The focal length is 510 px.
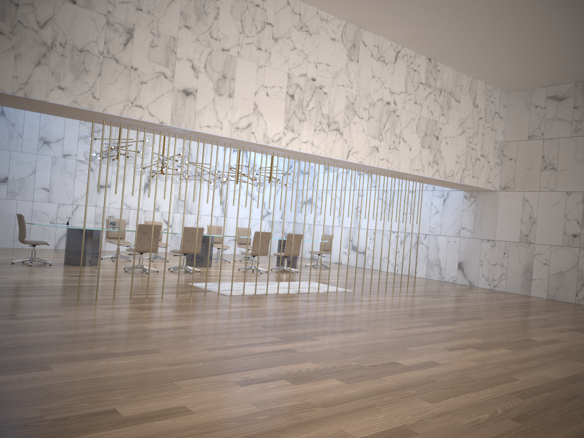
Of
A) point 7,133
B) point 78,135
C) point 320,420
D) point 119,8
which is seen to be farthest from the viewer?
point 78,135

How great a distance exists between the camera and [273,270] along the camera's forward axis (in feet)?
42.5

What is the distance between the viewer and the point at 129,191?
1498 cm

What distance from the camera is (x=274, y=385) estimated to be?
3971mm

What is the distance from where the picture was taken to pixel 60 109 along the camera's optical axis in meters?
6.62

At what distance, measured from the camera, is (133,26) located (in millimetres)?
6746

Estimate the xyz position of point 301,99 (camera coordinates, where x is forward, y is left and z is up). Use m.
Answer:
(8.62, -0.16, 2.04)

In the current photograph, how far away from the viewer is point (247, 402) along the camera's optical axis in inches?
140

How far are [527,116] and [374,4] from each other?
602 cm

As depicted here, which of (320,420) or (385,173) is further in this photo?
(385,173)

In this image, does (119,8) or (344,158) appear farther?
(344,158)

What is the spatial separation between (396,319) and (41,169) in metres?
10.6

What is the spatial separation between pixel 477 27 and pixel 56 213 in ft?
37.0

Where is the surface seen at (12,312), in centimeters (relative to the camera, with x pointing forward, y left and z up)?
(573, 317, -106)

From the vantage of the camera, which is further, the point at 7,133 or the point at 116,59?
the point at 7,133

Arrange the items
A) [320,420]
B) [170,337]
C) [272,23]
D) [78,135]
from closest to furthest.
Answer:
[320,420]
[170,337]
[272,23]
[78,135]

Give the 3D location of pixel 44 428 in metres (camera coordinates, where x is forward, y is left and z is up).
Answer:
(2.90, 1.42, -1.20)

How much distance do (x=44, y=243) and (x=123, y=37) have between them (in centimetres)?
530

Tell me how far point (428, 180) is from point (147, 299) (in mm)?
7122

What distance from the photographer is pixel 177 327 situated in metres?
5.71

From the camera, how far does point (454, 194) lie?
13803 mm

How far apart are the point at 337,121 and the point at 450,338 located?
176 inches

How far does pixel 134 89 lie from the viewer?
6.81 metres
